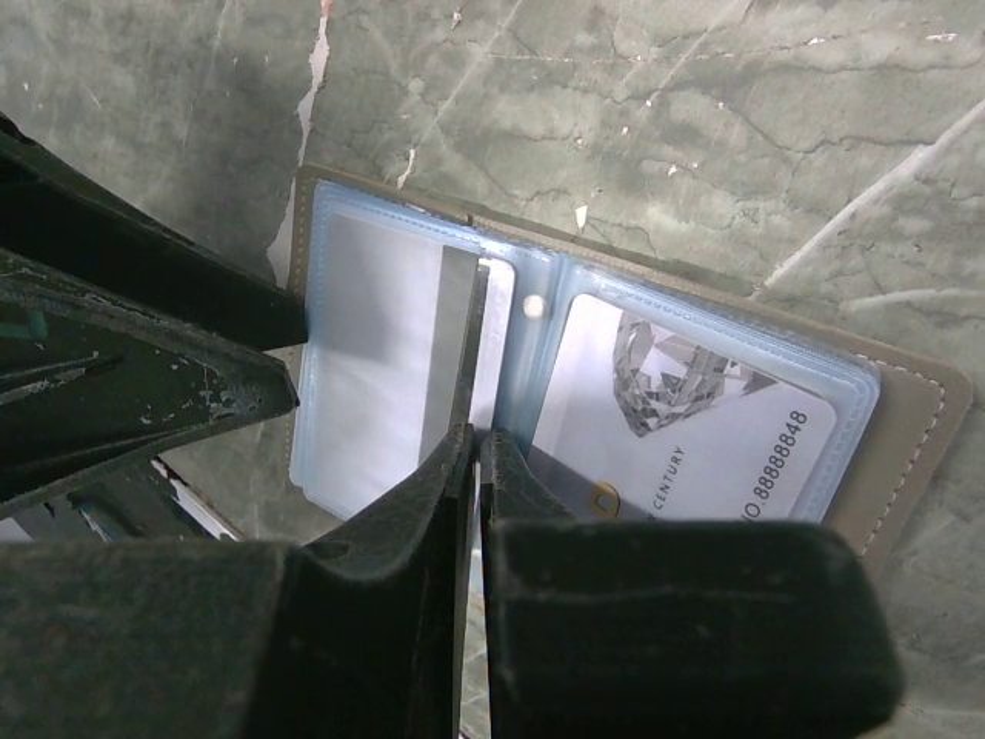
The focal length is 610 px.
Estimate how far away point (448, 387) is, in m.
0.15
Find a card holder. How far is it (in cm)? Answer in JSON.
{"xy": [898, 404], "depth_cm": 10.7}
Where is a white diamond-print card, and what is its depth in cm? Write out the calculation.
Location: (657, 427)
Edges: (548, 390), (796, 496)
Size in the image = √((796 - 548)² + (496 - 390)²) = 270 px
Physical size ≈ 5.4 cm
Distance from the camera = focal length × physical size / size in the image = 610 × 5.4 / 270 = 12.2 cm
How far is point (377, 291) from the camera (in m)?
0.15
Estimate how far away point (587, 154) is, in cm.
12.6
